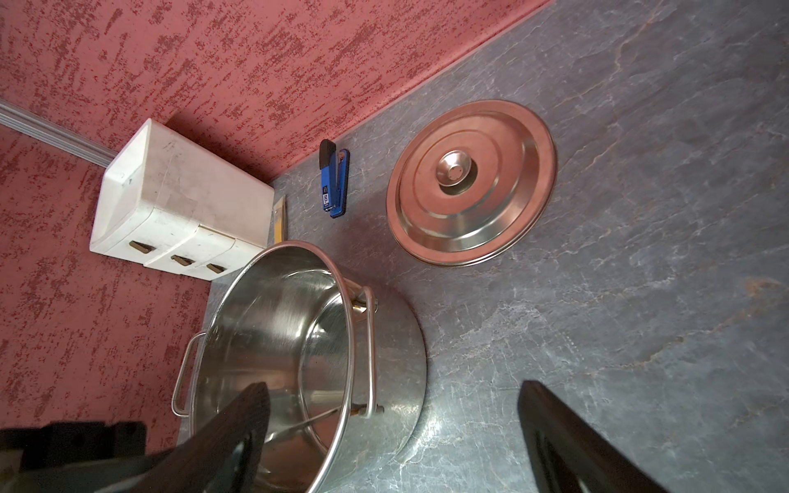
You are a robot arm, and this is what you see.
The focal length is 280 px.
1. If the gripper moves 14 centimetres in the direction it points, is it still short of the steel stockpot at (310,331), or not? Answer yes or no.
Yes.
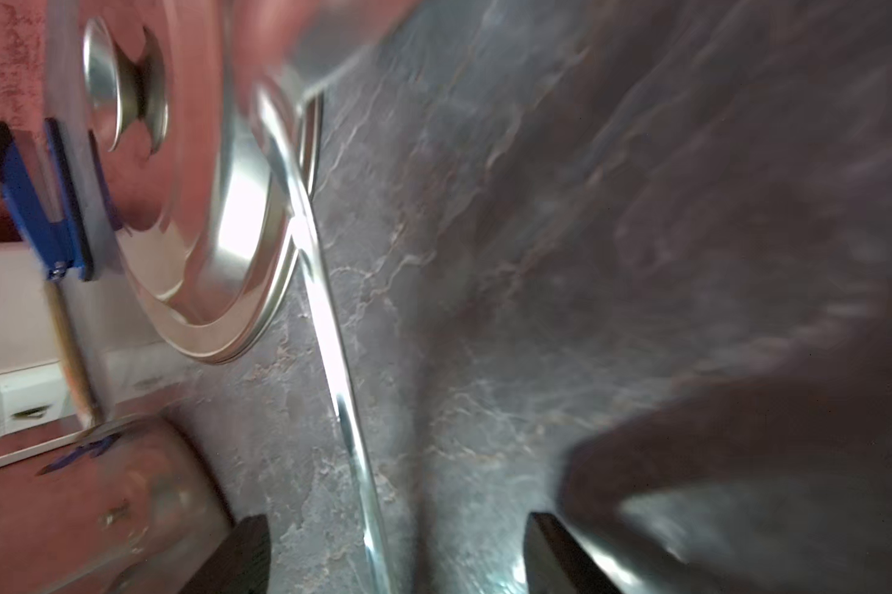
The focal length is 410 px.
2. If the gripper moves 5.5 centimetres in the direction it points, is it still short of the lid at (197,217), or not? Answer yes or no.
Yes.
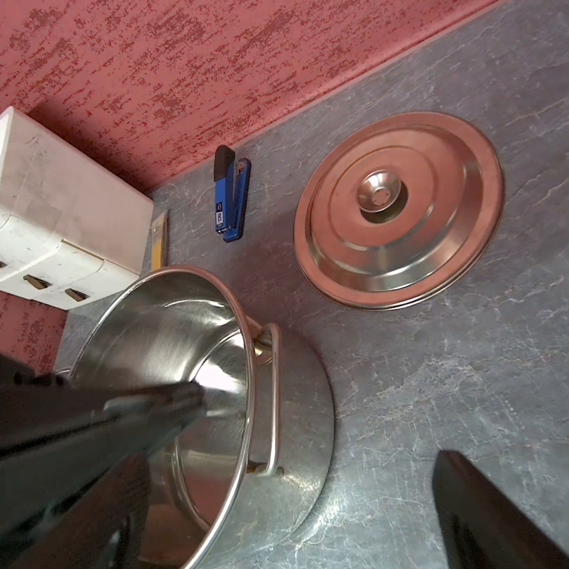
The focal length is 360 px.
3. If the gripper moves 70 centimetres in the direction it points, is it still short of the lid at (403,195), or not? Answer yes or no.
No.
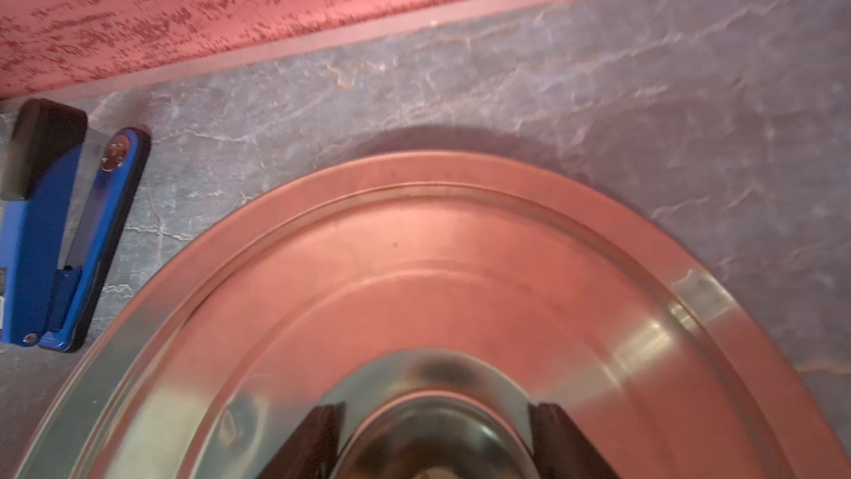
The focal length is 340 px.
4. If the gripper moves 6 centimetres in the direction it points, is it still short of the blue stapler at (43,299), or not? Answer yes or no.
Yes.
